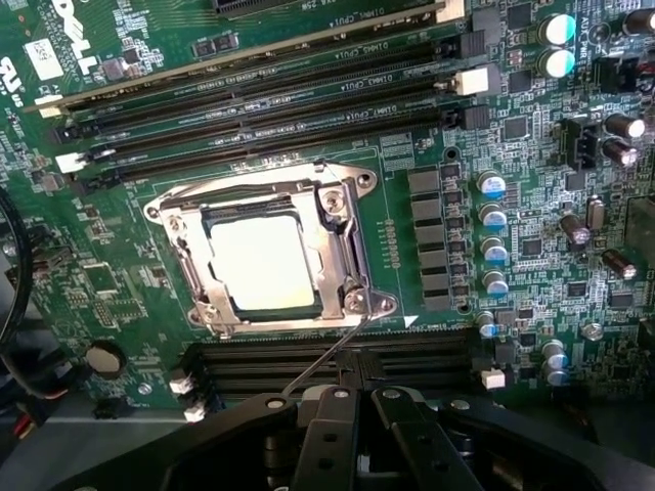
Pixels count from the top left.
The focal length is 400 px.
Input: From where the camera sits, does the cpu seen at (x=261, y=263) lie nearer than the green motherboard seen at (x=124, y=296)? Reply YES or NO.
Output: YES.
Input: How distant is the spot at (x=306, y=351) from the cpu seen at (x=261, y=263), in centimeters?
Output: About 5.1 cm.
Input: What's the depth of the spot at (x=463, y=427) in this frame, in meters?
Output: About 0.096 m.
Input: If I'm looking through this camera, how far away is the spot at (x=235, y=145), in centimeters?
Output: About 15.4 cm.
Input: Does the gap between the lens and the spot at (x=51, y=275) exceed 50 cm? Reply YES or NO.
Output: NO.
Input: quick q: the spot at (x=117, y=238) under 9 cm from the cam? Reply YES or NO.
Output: NO.
